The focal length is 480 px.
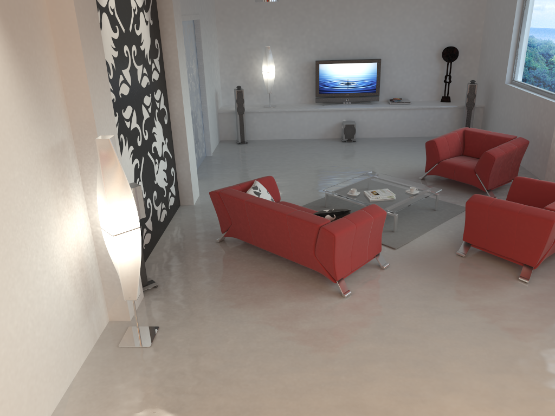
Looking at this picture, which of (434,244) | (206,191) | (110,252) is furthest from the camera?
(206,191)

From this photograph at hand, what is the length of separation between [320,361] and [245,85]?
308 inches

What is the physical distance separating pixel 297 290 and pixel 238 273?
0.71m

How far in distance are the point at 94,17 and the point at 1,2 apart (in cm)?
89

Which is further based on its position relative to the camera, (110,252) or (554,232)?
(554,232)

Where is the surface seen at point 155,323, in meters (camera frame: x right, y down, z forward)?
(-1.11, 1.05, 4.36)

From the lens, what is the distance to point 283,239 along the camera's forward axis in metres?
4.93

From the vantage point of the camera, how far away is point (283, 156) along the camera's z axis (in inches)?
361

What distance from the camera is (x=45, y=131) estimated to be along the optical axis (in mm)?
3360

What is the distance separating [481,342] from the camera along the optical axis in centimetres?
398

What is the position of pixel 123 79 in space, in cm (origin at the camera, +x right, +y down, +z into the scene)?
(-155, -130, 484)

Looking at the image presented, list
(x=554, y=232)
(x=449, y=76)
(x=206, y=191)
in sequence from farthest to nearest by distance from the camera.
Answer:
(x=449, y=76)
(x=206, y=191)
(x=554, y=232)

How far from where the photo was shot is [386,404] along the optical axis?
3391 millimetres

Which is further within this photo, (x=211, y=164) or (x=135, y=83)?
(x=211, y=164)

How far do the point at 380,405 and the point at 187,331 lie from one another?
177 centimetres

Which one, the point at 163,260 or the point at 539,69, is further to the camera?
the point at 539,69

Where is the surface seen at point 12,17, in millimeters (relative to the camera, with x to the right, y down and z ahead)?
(-1650, -1185, 2990)

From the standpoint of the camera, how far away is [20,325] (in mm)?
3048

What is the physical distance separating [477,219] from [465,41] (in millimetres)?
6247

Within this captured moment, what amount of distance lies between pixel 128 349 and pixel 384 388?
6.88ft

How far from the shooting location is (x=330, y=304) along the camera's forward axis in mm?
4553

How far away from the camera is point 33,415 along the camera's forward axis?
318 cm

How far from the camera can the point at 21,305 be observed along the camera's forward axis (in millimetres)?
3062
